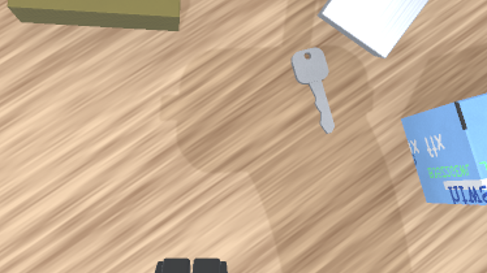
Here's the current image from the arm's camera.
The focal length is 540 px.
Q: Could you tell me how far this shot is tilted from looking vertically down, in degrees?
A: About 10°
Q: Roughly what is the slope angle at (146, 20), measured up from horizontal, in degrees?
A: About 89°
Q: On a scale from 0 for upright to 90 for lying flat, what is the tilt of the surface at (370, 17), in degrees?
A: About 70°
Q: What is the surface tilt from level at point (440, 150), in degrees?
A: About 90°
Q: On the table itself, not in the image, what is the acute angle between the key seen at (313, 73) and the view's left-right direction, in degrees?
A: About 75°
